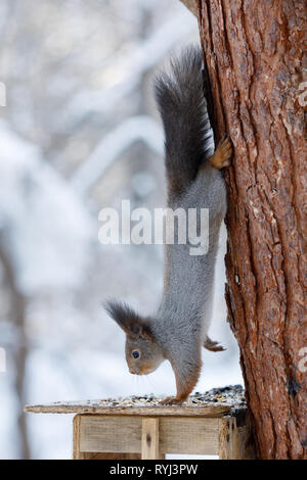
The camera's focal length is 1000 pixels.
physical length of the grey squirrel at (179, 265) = 41.8 centimetres.
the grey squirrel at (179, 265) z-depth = 116.3 centimetres.
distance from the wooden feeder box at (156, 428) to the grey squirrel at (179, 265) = 19.0 centimetres.
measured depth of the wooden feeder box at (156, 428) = 111.6 centimetres.
